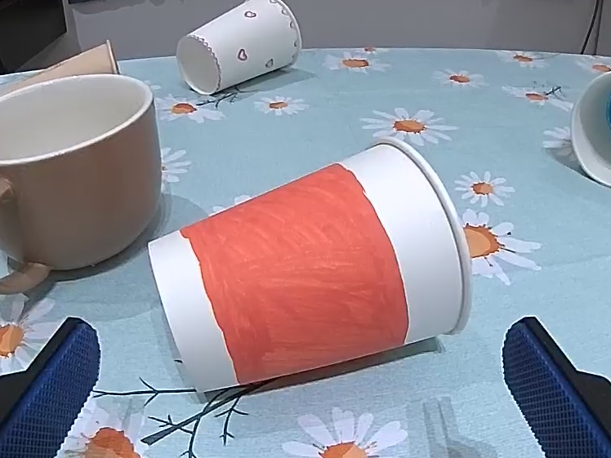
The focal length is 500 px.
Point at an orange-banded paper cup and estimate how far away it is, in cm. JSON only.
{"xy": [347, 263], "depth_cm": 14.2}
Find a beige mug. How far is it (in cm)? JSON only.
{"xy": [56, 160], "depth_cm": 17.2}
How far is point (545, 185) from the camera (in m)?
0.280
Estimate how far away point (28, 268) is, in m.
0.192
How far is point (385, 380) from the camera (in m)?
0.167
